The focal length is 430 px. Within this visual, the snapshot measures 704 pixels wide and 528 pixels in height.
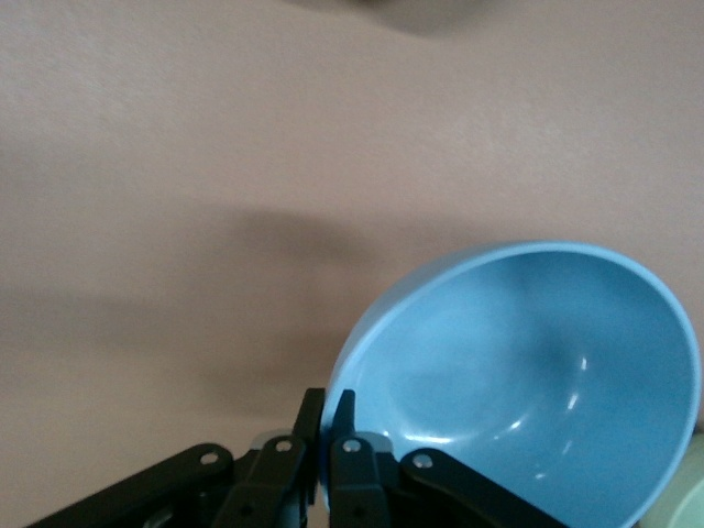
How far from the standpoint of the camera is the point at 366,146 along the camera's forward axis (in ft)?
0.841

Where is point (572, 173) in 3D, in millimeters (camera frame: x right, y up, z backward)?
(146, 64, -285)

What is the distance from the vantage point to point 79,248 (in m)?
0.240

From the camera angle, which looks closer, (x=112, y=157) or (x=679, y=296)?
(x=112, y=157)

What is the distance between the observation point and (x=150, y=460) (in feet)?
0.924

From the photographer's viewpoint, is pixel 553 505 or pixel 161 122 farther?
pixel 161 122

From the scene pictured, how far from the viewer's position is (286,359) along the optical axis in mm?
281

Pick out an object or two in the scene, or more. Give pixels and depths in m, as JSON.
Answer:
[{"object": "bowl", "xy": [528, 375], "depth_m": 0.184}]

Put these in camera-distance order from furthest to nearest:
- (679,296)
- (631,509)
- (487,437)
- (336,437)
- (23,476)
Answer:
(679,296), (23,476), (487,437), (631,509), (336,437)

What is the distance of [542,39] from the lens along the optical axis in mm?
259

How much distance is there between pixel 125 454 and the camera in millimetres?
277

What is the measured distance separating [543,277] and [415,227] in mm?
121

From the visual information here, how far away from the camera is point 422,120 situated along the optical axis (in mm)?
258

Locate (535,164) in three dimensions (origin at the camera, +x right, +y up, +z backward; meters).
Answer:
(0.118, 0.068, -0.279)

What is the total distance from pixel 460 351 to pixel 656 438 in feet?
0.246

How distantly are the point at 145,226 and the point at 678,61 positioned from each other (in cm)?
35.3

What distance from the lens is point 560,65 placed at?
265mm

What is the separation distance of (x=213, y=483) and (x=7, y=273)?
213 mm
